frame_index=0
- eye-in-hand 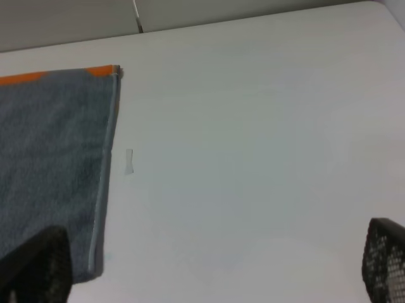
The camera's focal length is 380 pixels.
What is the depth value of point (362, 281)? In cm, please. about 36.2 centimetres
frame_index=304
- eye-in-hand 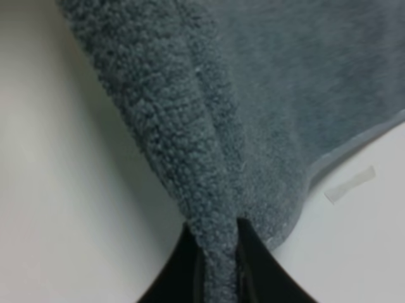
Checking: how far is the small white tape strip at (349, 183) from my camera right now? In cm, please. about 27.5 centimetres
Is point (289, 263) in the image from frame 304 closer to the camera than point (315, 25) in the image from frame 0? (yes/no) yes
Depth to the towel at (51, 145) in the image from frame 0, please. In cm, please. about 50.3 centimetres
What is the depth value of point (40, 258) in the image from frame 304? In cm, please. about 23.4 centimetres
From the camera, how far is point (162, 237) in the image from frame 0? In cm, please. about 40.9 centimetres
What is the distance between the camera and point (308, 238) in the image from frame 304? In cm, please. about 26.8 centimetres
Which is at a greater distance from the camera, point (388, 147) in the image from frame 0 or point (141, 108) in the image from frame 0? point (141, 108) in the image from frame 0
